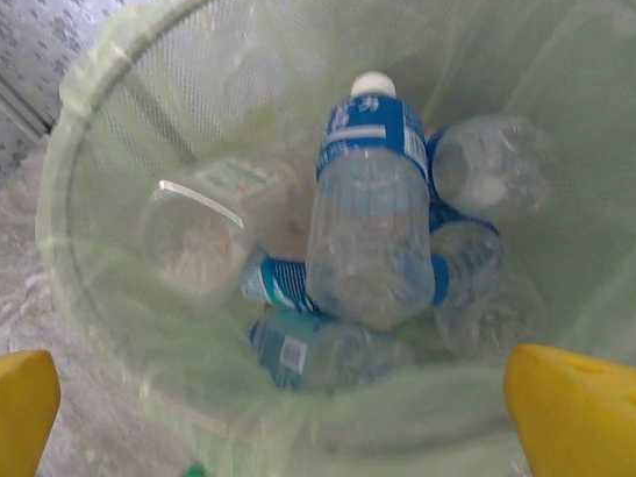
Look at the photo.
<question>is the white bottle located at (x=370, y=273) left of the gripper?
1. Yes
2. No</question>
<answer>2. No</answer>
<question>Which direction, right or left, gets the blue-labelled bottle located at (x=491, y=311) over to the white bottle located at (x=370, y=273)?
1. right
2. left</question>
<answer>2. left</answer>
<question>Would going 30 cm forward take the gripper's fingertips beyond the blue-labelled bottle located at (x=491, y=311)?
1. Yes
2. No</question>
<answer>1. Yes</answer>
